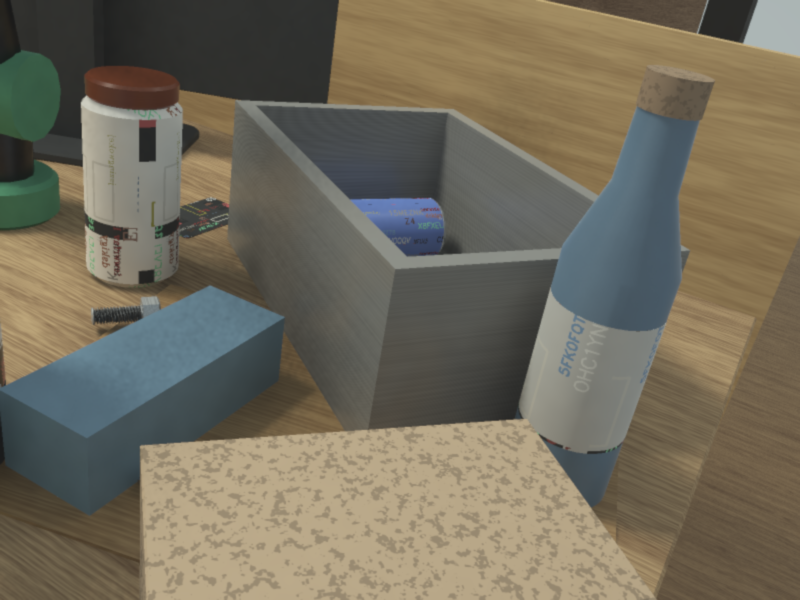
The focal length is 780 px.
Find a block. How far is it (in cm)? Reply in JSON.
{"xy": [137, 394], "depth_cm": 38.1}
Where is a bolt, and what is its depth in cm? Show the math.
Pixel: (126, 312)
Edges: (92, 319), (159, 304)
Span in pixels = √((159 − 92)² + (319 − 304)²) = 69 px
Real span ≈ 4.3 cm
Distance from the camera = focal length × real span ÷ span in pixels = 780 × 4.3 ÷ 69 = 48.6 cm
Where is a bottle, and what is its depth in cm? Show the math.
Pixel: (615, 288)
Edges: (558, 259), (673, 300)
Span in pixels = √((673 − 558)² + (300 − 259)²) = 122 px
Real span ≈ 5.8 cm
Distance from the camera = focal length × real span ÷ span in pixels = 780 × 5.8 ÷ 122 = 37.1 cm
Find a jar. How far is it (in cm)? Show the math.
Pixel: (131, 174)
Edges: (132, 67), (132, 287)
Span in pixels = 287 − 67 = 220 px
Real span ≈ 15.4 cm
Distance from the camera = focal length × real span ÷ span in pixels = 780 × 15.4 ÷ 220 = 54.6 cm
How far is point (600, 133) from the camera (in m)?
0.885
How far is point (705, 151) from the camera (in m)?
0.836
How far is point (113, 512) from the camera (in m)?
0.373
